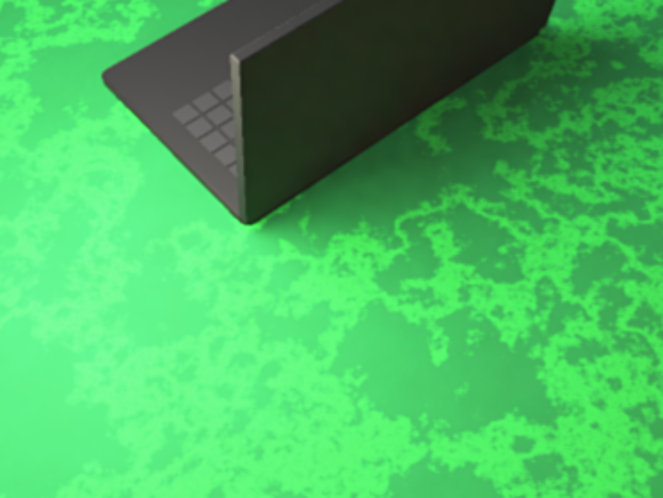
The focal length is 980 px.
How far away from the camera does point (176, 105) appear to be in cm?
76.8

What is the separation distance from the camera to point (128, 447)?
61.2 centimetres

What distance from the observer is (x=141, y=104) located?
2.532 ft

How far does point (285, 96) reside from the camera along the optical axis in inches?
23.41

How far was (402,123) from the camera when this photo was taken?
29.50 inches

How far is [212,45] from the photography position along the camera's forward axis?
0.805 meters

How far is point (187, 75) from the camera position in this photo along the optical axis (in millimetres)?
787

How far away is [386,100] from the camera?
0.697 meters

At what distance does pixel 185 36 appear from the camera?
0.814 metres

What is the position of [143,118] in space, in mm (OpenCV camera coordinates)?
(-147, -102, 764)
